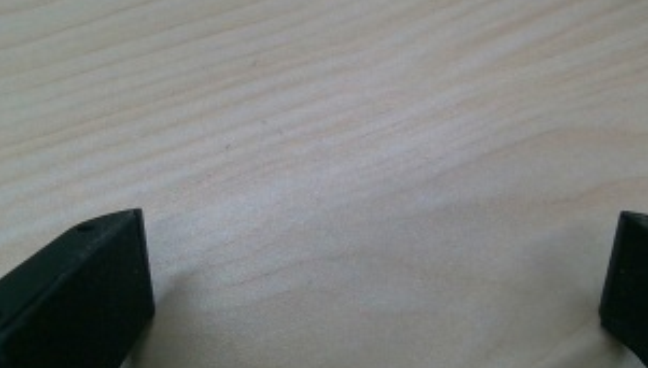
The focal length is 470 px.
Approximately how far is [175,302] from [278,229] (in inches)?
1.06

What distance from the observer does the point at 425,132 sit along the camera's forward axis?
117 millimetres

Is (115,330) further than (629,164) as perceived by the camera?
No

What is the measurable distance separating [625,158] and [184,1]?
128 millimetres

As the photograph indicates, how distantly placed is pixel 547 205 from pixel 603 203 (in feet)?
0.043

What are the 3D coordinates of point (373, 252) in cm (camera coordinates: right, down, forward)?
(1.1, 1.5, 10.2)

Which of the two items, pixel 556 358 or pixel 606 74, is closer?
pixel 556 358

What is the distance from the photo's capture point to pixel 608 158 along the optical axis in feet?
0.366

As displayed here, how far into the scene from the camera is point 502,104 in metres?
0.120

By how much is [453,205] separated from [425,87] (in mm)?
35

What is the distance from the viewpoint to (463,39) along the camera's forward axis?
0.131m

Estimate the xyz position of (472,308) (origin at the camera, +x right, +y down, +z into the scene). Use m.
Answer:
(0.031, 0.026, 0.095)

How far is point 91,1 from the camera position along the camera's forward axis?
144 mm

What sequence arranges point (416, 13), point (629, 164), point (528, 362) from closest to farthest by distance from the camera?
point (528, 362) < point (629, 164) < point (416, 13)

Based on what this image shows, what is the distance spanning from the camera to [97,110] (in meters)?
0.124

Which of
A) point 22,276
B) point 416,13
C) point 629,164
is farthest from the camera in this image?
point 416,13

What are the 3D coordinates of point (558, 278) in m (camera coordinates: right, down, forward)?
(0.050, 0.020, 0.098)

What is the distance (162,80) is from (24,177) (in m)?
0.042

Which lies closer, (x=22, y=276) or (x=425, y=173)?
(x=22, y=276)

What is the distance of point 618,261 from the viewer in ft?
0.260

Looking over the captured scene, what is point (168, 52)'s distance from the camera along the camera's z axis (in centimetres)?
13.2

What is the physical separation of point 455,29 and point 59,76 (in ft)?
0.362

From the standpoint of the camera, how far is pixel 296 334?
95 millimetres
